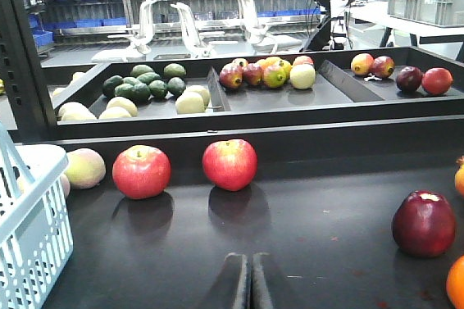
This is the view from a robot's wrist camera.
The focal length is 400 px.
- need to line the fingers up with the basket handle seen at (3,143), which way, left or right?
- left
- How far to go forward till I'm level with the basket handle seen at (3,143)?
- ~29.3 centimetres
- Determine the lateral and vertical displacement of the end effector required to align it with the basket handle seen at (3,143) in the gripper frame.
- left: 23.7 centimetres, down: 3.7 centimetres
